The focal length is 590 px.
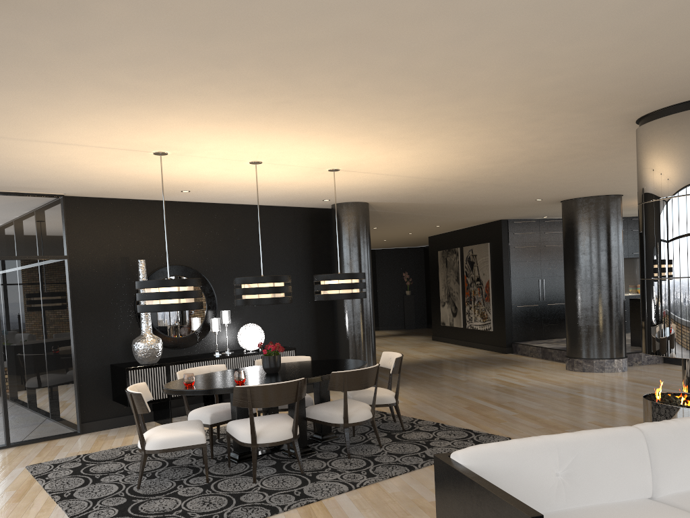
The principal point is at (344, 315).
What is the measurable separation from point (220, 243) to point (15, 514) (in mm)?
4368

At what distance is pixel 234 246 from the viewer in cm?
803

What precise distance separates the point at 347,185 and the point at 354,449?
10.3 ft

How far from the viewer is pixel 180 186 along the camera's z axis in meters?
6.55

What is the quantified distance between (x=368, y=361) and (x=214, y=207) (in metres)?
3.03

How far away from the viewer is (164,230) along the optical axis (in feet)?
24.4

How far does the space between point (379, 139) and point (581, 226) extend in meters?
5.54

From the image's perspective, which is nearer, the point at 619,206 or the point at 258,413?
the point at 258,413

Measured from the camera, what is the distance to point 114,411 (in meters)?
7.10

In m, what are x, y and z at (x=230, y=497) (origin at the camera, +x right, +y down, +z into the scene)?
(-0.85, 1.35, 4.45)

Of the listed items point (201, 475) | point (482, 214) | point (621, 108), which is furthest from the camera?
point (482, 214)

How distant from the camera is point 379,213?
9984 mm

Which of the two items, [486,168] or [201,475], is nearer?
[201,475]

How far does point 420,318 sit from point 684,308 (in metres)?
15.7

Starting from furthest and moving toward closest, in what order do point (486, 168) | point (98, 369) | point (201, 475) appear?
point (98, 369) > point (486, 168) > point (201, 475)

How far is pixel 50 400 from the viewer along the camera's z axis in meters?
6.67

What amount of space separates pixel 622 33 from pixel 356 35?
1336 millimetres

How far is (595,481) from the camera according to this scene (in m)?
2.73

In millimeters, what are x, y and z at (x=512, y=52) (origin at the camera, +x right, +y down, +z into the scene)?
(885, -1392, 3142)

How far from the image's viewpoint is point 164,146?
4.76 metres

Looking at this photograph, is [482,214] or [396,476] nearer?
[396,476]

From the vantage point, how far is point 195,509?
4239 millimetres

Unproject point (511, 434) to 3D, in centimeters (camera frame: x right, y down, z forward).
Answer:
(165, 117, 592)
